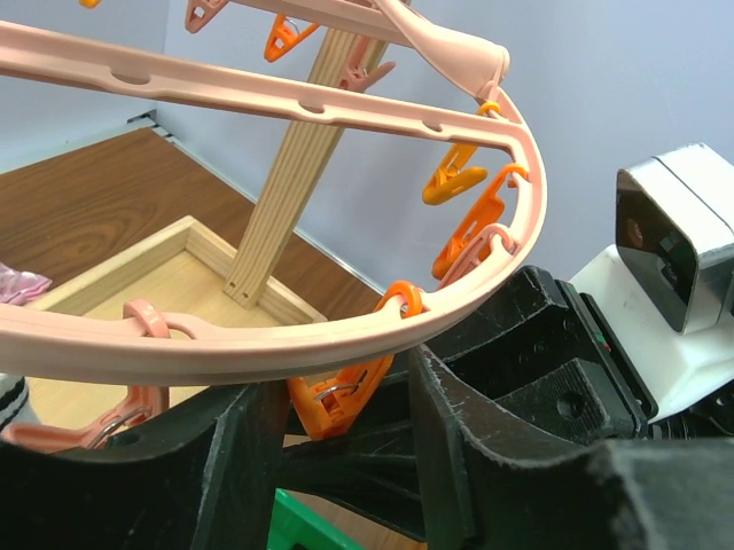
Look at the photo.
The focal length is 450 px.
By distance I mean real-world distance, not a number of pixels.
### how far between pixel 660,204 and pixel 125,180
No need to be exact. Reply in plain English.
71 cm

### Please tell me the depth of pixel 559,237 as seen from the camera. No need to be exact. Reply in plain English.
The camera is 62 cm from pixel 559,237.

### Of the two, pixel 240,347 and pixel 660,204, which is closest to the camera? Reply in plain English.
It's pixel 240,347.

### Tell me how far it is between pixel 327,478 and pixel 693,369. No need to be exact. Reply in plain English.
It comes to 12 cm.

### Please report the distance between the lens and pixel 693,369. No need to be exact. Reply in plain English.
Roughly 13 cm.

### How far away from the viewer does pixel 570,48 sit? No need to be exact. Reply in plain English.
50 cm or so.

### What's the z-distance of pixel 327,478 from the camera? No need to be exact. Reply in plain English.
Its depth is about 16 cm.

